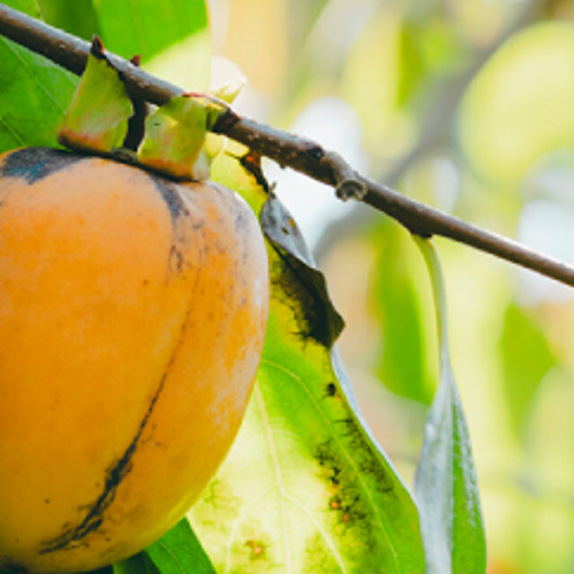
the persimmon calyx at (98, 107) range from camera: 34.7 cm
